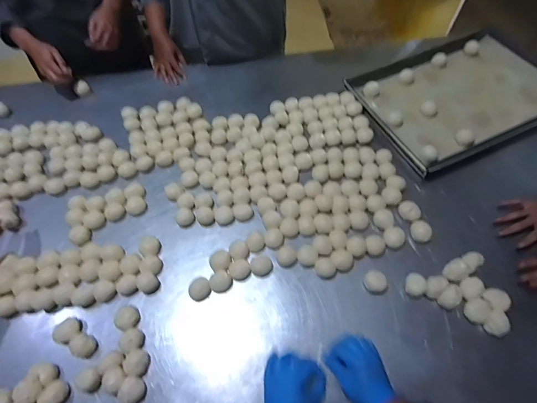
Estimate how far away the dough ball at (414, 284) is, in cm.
64.3
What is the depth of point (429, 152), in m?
0.79
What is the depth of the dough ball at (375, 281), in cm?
65.4
